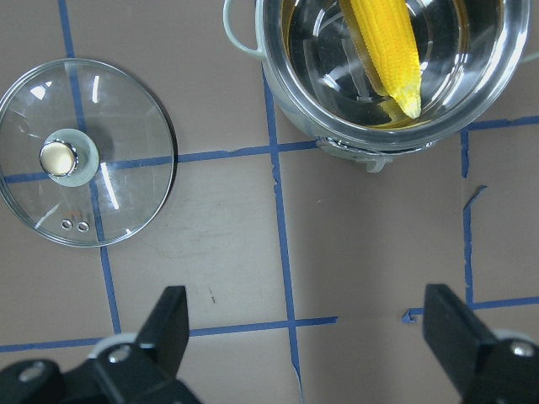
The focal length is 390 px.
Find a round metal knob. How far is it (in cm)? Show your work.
Pixel: (59, 160)
Opposite edges: (58, 140), (58, 176)
Size in pixels = 176 - 140 = 36 px
True size ≈ 4.1 cm
Distance from the camera = focal length × true size / size in pixels = 390 × 4.1 / 36 = 44.4 cm
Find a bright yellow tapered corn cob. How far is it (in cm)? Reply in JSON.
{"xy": [384, 23], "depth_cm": 39.0}
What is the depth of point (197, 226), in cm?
51.6
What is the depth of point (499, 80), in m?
0.346
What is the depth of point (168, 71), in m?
0.489
